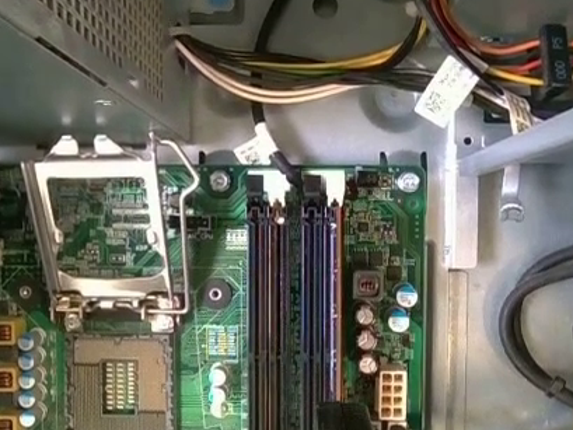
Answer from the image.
**Question:** I'd like to know the distance between the open processor socket at x=114, y=390 and the spot at x=229, y=387. Tell me briefly.
**Answer:** Straight line: 4.5 centimeters.

**Question:** Report the point-to-point distance between the spot at x=77, y=285 and the spot at x=491, y=199. Tell me briefly.
**Answer:** Approximately 16.5 centimeters.

**Question:** Along the viewing direction, how far away is the open processor socket at x=114, y=390? Tell me briefly.
**Answer:** Maybe 21.4 centimeters.

**Question:** How far from the camera would you say the spot at x=318, y=370 is? Tell me briefly.
**Answer:** The camera is 20.5 centimeters from the spot at x=318, y=370.

**Question:** If I'm looking through this camera, how far away is the spot at x=275, y=294? Tell me briefly.
**Answer:** Looks like 20.7 centimeters.

